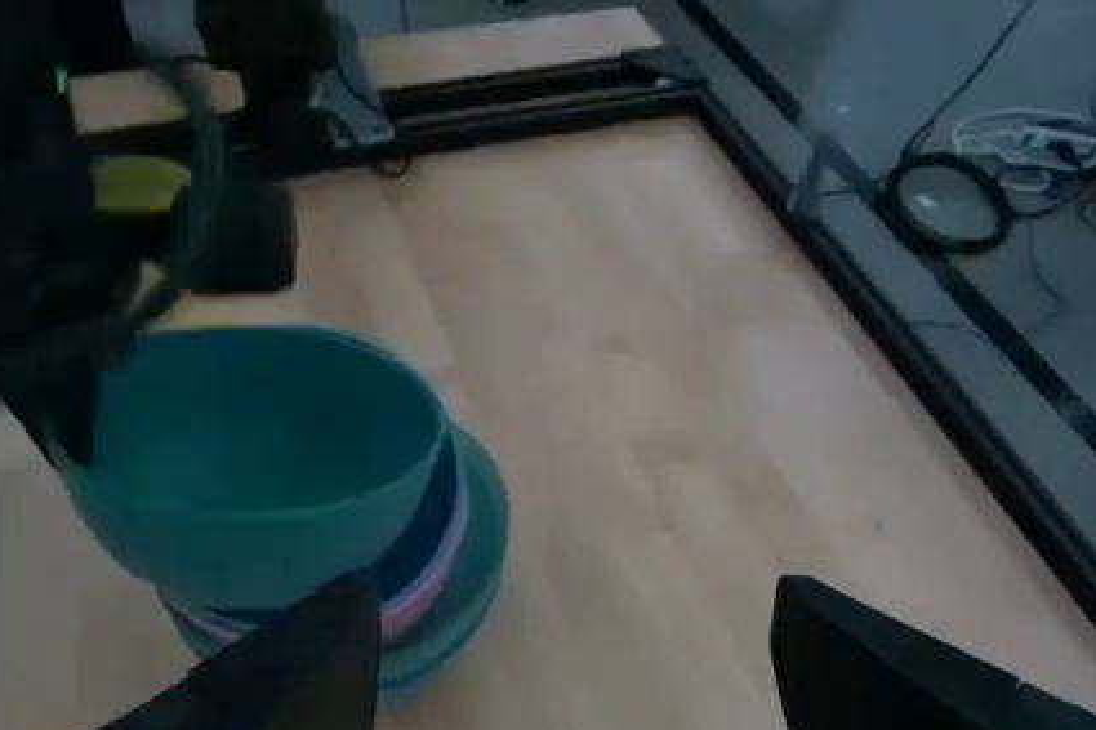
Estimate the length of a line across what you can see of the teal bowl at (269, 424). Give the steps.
Physical size ≈ 13.3 cm
Opposite edges: (165, 591), (331, 330)
Size in pixels = √((331 - 165)² + (591 - 330)²) = 309 px
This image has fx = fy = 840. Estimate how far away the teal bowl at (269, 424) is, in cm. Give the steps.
Depth = focal length × physical size / size in pixels = 840 × 13.3 / 309 = 36.2 cm
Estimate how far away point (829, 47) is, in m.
2.16
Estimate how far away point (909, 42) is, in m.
2.20
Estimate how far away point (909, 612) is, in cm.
48.7
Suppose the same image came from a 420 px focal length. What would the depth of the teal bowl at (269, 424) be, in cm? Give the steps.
Depth = focal length × physical size / size in pixels = 420 × 13.3 / 309 = 18.1 cm
